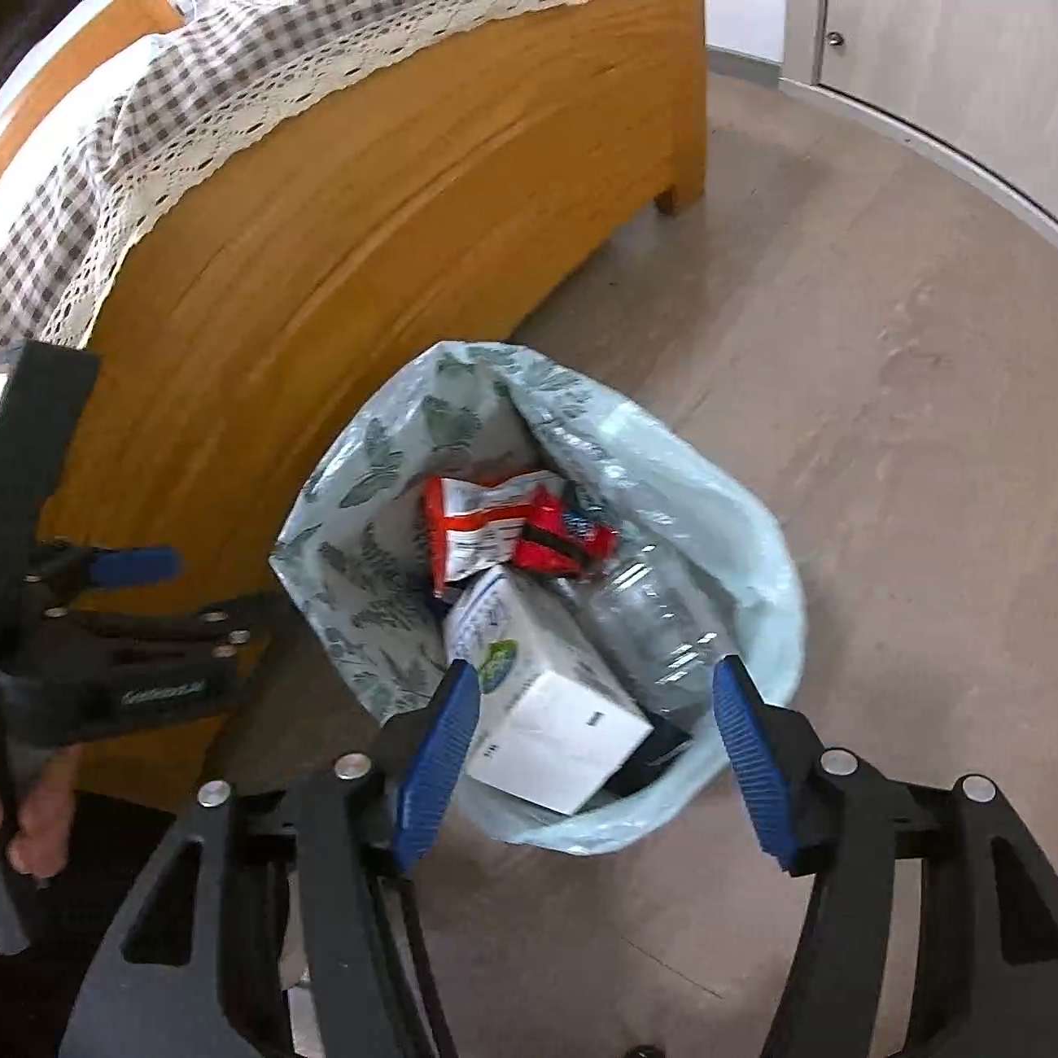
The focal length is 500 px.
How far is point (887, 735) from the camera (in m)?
0.39
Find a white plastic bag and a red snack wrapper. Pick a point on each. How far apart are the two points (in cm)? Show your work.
White plastic bag: at (481, 413), depth ≈ 30.6 cm
Red snack wrapper: at (558, 541), depth ≈ 38.5 cm
Offset in the image plane ≈ 9.3 cm
Depth offset = 38.5 − 30.6 = 7.9 cm
Straight-line distance = √(offset in the image plane² + depth offset²) = √(9.3² + 7.9²) = 12.2 cm
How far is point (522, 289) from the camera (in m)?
0.43
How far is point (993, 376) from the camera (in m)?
0.44
